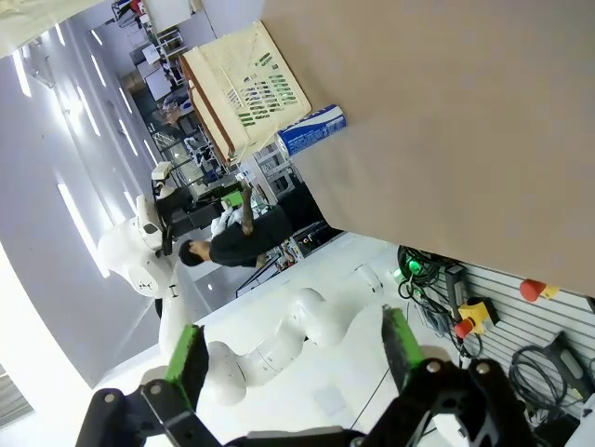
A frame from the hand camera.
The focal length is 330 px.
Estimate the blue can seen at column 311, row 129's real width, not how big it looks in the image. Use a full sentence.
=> Side to side, the width of the blue can seen at column 311, row 129 is about 4.8 cm.
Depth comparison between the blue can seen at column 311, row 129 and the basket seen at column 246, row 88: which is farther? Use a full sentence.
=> From the camera's viewpoint, the farther of the blue can seen at column 311, row 129 and the basket seen at column 246, row 88 is the basket.
